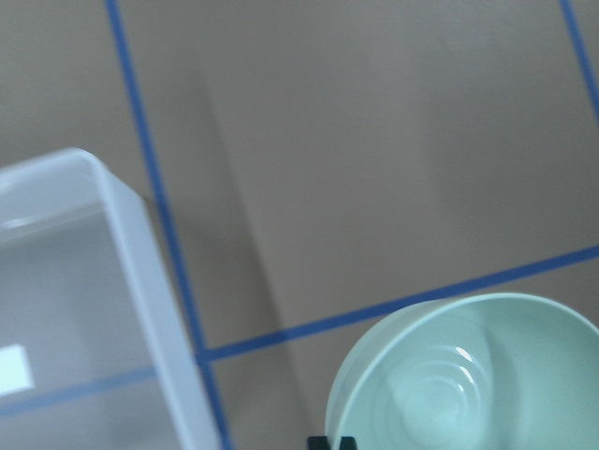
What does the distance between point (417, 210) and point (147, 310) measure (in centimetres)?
23.7

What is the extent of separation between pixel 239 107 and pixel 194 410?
0.805 ft

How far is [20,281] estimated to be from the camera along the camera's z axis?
35.9 cm

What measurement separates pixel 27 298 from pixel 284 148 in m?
0.247

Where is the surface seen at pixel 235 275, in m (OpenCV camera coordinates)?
(-0.055, 0.040, 0.369)

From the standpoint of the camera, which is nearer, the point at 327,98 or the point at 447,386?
the point at 447,386

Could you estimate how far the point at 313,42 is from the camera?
0.387 metres

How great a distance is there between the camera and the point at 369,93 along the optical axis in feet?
1.268

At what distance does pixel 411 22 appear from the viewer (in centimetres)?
39.3

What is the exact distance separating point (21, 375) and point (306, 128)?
31.2 cm

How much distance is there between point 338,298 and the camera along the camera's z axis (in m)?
0.372

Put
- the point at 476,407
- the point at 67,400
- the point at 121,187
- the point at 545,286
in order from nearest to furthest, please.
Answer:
the point at 476,407, the point at 121,187, the point at 67,400, the point at 545,286

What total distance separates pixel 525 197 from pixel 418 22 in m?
0.184

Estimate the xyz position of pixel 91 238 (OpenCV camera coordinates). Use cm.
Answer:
(-17.5, 0.9, 36.5)

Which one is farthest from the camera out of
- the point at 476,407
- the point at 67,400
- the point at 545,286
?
the point at 545,286

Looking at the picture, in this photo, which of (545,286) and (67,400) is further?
(545,286)

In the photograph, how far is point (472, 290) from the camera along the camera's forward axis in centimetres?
37.9

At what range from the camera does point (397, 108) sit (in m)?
0.387

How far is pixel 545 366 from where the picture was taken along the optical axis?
206mm

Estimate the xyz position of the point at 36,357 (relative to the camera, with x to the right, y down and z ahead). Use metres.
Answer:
(-0.215, 0.106, 0.353)

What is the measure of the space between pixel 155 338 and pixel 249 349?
11.5 cm

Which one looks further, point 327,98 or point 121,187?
point 327,98

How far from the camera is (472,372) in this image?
217 mm
